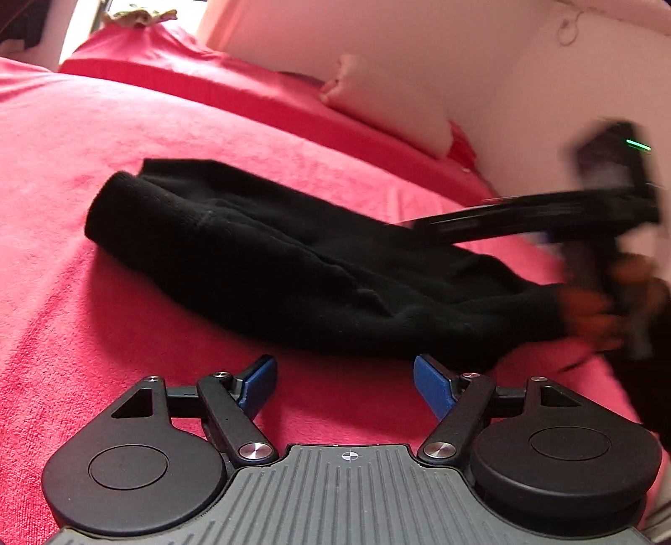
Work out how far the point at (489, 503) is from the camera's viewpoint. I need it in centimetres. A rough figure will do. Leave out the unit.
5

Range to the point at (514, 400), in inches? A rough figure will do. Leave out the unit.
3

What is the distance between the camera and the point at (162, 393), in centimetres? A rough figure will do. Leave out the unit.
8

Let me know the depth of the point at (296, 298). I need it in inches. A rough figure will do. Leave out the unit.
7

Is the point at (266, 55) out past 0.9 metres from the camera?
Yep.

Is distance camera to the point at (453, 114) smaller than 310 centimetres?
Yep.

